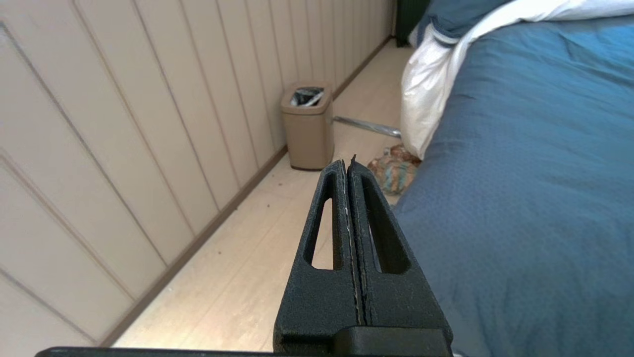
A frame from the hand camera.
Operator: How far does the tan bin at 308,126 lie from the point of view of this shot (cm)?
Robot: Maybe 114 cm.
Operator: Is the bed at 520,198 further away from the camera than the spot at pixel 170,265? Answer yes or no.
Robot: No
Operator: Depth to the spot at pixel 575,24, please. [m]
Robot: The spot at pixel 575,24 sits about 0.72 m away.
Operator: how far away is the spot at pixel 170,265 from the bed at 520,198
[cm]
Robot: Straight line: 94 cm.
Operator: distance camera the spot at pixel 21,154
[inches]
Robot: The depth is 24 in.
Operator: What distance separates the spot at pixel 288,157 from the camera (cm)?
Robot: About 132 cm.
